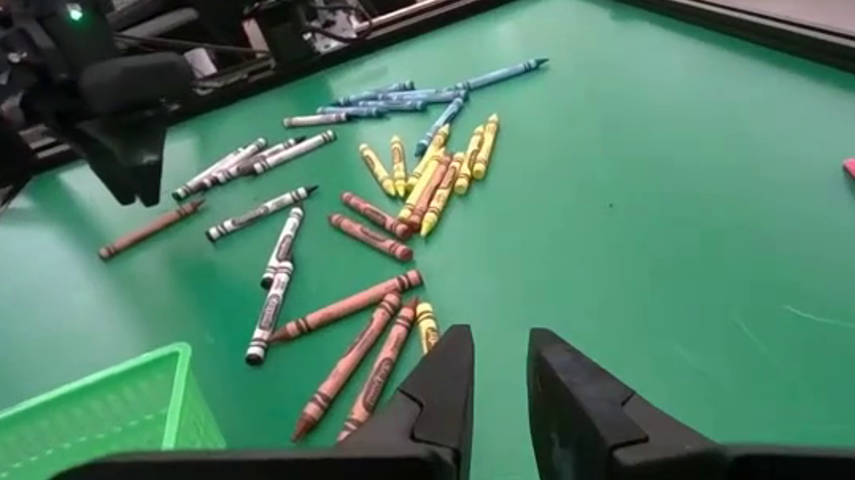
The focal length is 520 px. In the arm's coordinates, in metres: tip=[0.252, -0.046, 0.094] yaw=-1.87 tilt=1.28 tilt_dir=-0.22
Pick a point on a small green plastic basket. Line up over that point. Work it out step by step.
Small green plastic basket: at (80, 412)
Spot straight below the gripper: below the image
Offset right in the image ≈ -0.183 m
Offset up in the image ≈ 0.055 m
Image right, in the arm's axes = (cos(yaw), sin(yaw)) = (cos(-1.87), sin(-1.87)) = (-0.295, -0.956)
Image up, in the arm's axes = (-sin(yaw), cos(yaw)) = (0.956, -0.295)
Move = offset right × image right + offset up × image up = -0.183 × (-0.295, -0.956) + 0.055 × (0.956, -0.295) = (0.107, 0.159) m
Goal = tip + move = (0.252, -0.046) + (0.107, 0.159) = (0.359, 0.113) m
Length of the move = √(0.107² + 0.159²) = 0.192 m
Already lined up (within 0.02 m)? 0.192 ≥ 0.02, so no
